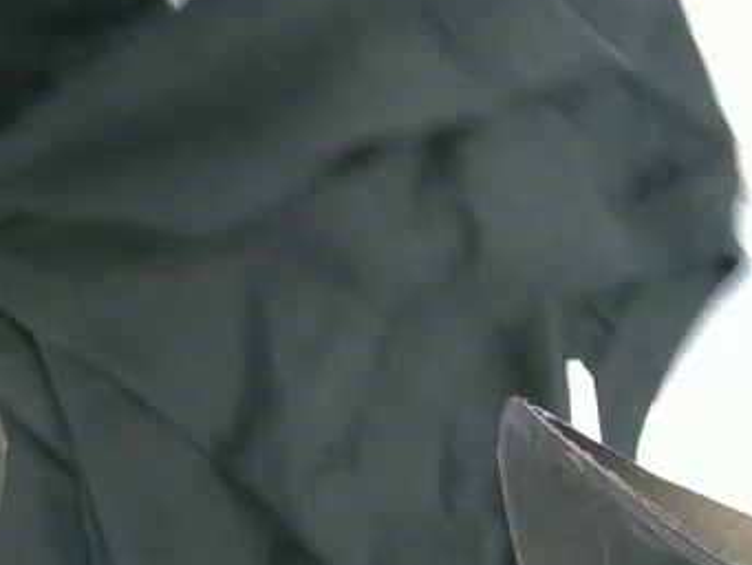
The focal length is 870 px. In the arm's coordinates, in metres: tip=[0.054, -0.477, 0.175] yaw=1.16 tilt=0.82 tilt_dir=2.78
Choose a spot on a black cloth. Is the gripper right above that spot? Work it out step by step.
Black cloth: pixel (256, 241)
Spot straight below the gripper: (275, 349)
Gap right in the image ≈ -0.006 m
Gap up in the image ≈ 0.038 m
Image right, in the arm's axes = (cos(yaw), sin(yaw)) = (cos(1.16), sin(1.16)) = (0.399, 0.917)
Image up, in the arm's axes = (-sin(yaw), cos(yaw)) = (-0.917, 0.399)
Move = gap right · image right + gap up · image up = -0.006 · (0.399, 0.917) + 0.038 · (-0.917, 0.399) = (-0.037, 0.010) m
Goal = tip + move = (0.054, -0.477) + (-0.037, 0.010) = (0.017, -0.467) m
Distance to move = √((-0.037)² + 0.010²) = 0.038 m
Lined up (within 0.02 m)? 0.038 ≥ 0.02, so no
